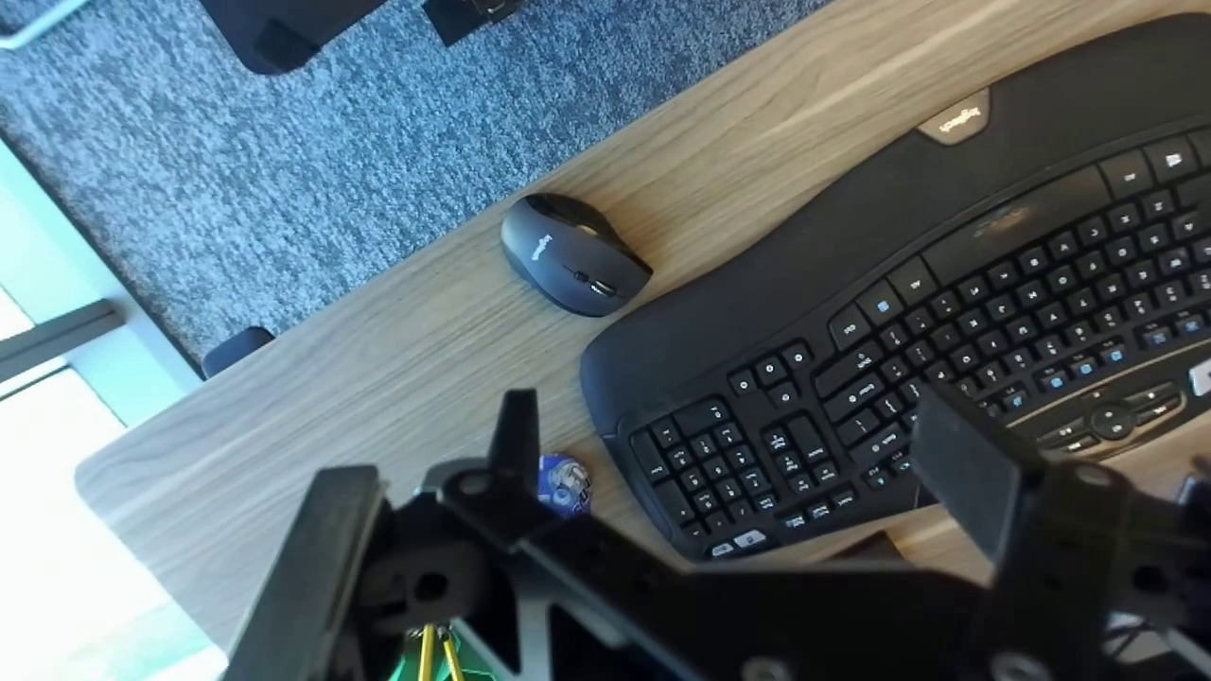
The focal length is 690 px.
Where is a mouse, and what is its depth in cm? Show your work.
Location: (570, 256)
Endpoints: (518, 201), (622, 305)
Apparent size = √((622 − 518)² + (305 − 201)²) = 147 px
True size ≈ 10.0 cm
Depth = focal length × true size / apparent size = 690 × 10.0 / 147 = 46.9 cm
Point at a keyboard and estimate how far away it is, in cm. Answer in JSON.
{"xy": [990, 268], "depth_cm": 44.0}
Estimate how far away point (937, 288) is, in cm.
44.9
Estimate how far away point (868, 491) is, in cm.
49.0
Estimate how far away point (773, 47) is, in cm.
44.4
